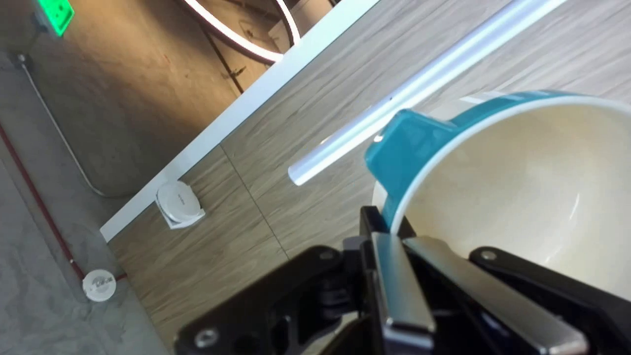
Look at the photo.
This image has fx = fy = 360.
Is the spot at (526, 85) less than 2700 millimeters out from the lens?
yep
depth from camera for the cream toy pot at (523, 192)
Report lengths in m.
0.19 meters
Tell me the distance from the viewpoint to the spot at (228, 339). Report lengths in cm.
8 centimeters
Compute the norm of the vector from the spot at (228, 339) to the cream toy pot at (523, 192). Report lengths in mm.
168 millimeters
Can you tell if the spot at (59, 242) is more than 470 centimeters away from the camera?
nope
